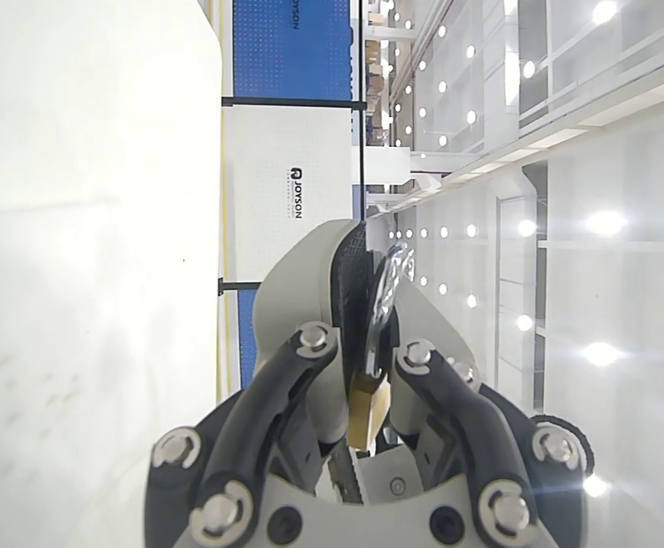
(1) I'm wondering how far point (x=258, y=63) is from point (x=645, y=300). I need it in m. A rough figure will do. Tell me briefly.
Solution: The distance is about 5.4 metres.
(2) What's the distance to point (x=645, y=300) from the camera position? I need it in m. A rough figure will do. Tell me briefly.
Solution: 4.6 metres, roughly.
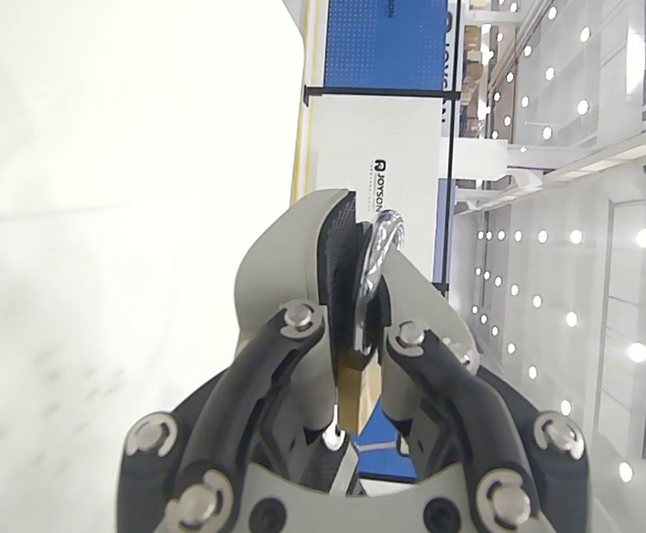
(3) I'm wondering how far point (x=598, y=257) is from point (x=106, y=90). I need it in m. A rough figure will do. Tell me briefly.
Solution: The distance is about 7.5 metres.
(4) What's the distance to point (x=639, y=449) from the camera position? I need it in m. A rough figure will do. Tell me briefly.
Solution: 5.9 metres, roughly.
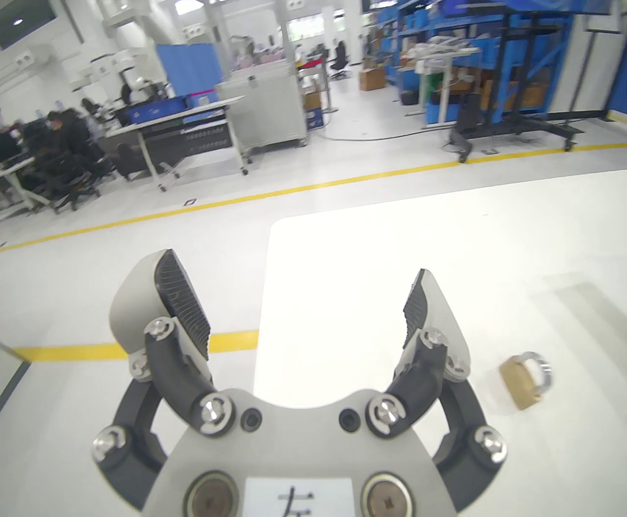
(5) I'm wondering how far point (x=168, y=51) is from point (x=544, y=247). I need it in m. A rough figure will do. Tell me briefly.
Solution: The distance is about 4.3 metres.
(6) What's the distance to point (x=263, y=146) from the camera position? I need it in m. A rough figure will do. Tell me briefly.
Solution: 3.3 metres, roughly.
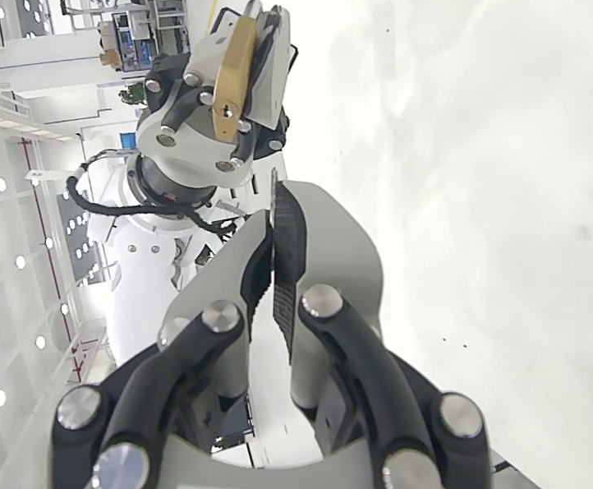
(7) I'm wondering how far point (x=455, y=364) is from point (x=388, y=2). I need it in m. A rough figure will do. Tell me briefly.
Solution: The distance is about 0.3 metres.
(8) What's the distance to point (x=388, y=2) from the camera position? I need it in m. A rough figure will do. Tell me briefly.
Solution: 0.3 metres, roughly.
